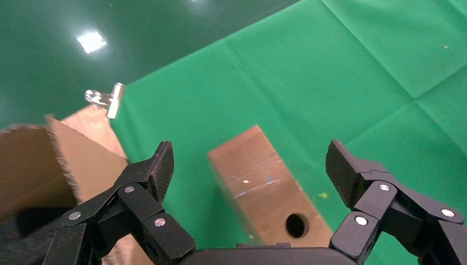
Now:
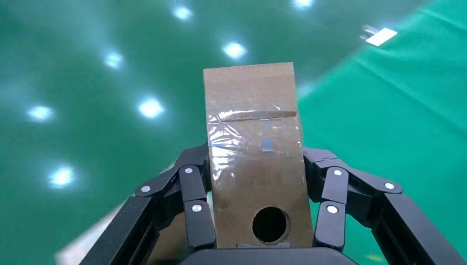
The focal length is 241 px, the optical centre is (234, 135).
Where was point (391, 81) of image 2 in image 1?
[349, 27]
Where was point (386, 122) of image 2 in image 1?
[335, 72]
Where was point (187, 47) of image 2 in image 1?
out of view
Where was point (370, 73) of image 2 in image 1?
[329, 13]
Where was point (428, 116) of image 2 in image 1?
[379, 72]
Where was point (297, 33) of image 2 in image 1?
out of view
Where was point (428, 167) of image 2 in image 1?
[368, 126]
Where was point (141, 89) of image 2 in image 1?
out of view
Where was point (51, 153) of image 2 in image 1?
out of view
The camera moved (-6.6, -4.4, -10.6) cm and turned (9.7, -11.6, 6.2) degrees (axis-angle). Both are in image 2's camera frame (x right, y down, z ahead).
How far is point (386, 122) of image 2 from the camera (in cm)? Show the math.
Match in image 1: (335, 72)
Lens distortion: small
With the camera's turn undone = (335, 72) rotated by (-9.7, 11.6, -6.2) degrees = (387, 96)
Shift in y = 96 − 122 = -26 px
Pixels from centre = 96 − 135 = -39 px
Depth = (focal length × move down − pixels from centre × move ahead) / shift = (241 × (-4.4) − (-39) × (-10.6)) / (-26) = (-1060.4 − 413.4) / (-26) = -1473.8 / (-26) = 56.7 cm
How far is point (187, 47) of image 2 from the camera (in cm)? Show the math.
Match in image 1: out of view, so can't triangulate
Depth ≈ 74.7 cm
